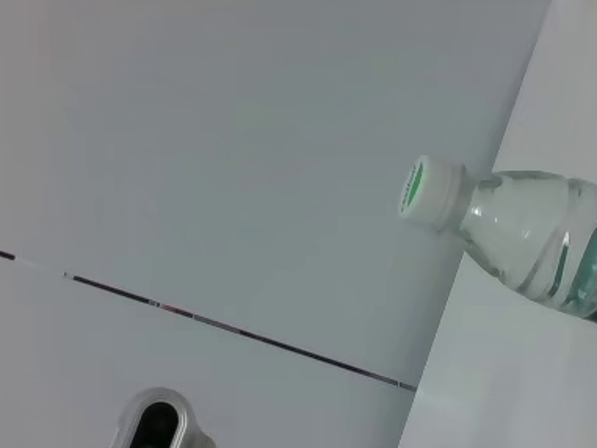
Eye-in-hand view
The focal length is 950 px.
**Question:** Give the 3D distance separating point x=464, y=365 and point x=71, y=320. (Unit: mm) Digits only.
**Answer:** 338

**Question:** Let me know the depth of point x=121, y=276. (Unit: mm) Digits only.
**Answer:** 833

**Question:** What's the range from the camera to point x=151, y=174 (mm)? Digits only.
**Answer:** 831

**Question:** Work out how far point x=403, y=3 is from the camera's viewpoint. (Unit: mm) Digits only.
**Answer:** 854

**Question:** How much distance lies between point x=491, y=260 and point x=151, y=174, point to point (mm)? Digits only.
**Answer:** 467

